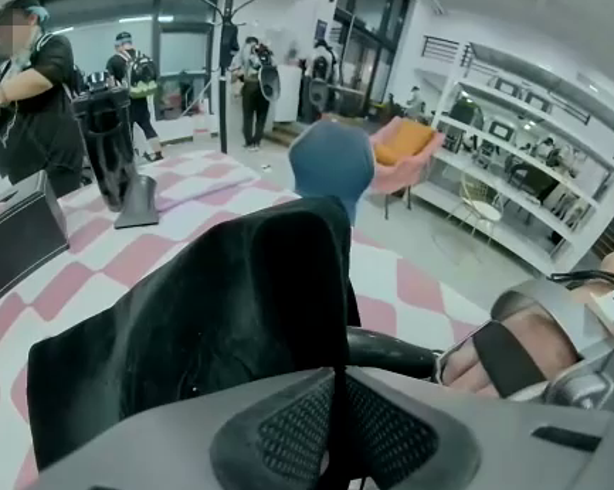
- Which of these is closer to the viewer: the spot at pixel (311, 155) or the spot at pixel (211, 121)?
= spot at pixel (311, 155)
- How distant is the spot at pixel (311, 155) from the spot at pixel (443, 319)? In m, please. Digits only.
= 0.98
- Guess how far the spot at pixel (200, 99) is from the lens. In m, please. Digits only.
= 3.07
- Compute the depth of the spot at pixel (514, 108) in camera coordinates. In m, please. Digits only.
= 1.29
- Report the point-to-point distance between the spot at pixel (363, 145) and the spot at pixel (200, 99). In m, please. Digits only.
= 3.48
- The spot at pixel (514, 108) from the spot at pixel (499, 186), distance? In m, please. Digits only.
= 0.80
